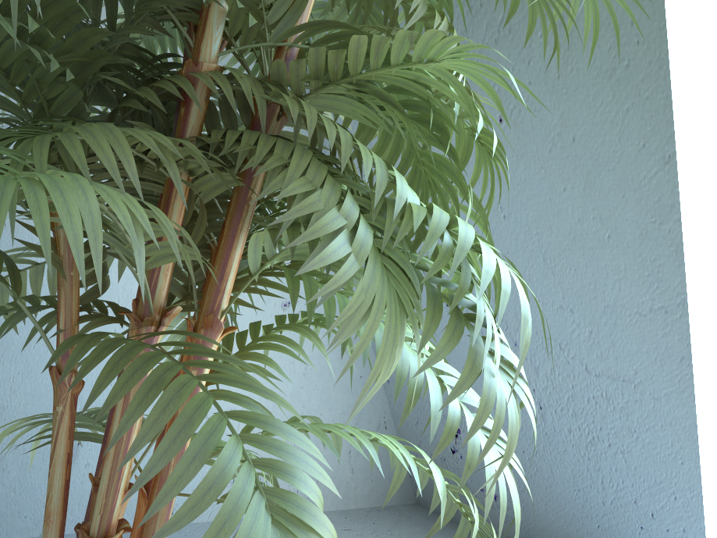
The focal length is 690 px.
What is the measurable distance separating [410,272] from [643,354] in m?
1.29

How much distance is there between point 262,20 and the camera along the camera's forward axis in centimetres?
71

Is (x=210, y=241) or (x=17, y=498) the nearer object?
(x=210, y=241)

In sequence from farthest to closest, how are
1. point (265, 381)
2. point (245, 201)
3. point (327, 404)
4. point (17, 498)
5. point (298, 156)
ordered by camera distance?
point (327, 404) > point (265, 381) > point (17, 498) > point (245, 201) > point (298, 156)

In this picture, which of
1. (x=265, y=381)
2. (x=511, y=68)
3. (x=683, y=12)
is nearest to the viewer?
(x=683, y=12)

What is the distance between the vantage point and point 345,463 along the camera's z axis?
2442 millimetres

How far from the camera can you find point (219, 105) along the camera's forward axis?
708mm

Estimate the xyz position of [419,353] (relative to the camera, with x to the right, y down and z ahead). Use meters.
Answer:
(0.05, 0.07, 0.55)

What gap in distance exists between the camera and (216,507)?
6.84 feet

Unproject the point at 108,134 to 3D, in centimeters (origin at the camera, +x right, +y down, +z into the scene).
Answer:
(-18, -10, 49)

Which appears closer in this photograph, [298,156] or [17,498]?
[298,156]

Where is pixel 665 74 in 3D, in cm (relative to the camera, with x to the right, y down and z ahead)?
(59, -37, 133)

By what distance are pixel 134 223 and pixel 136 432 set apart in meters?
0.28

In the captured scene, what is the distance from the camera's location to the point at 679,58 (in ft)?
4.41

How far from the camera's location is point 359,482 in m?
2.50

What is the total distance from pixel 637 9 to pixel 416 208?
1.00 metres

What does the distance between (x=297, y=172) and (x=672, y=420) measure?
1459 mm

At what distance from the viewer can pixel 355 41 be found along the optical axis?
63 centimetres

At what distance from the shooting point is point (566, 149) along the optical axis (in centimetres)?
156

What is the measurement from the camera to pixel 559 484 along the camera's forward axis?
6.86 feet

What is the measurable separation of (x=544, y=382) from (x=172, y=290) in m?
1.43

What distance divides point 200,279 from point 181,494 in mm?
231

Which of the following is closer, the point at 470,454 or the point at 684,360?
the point at 470,454
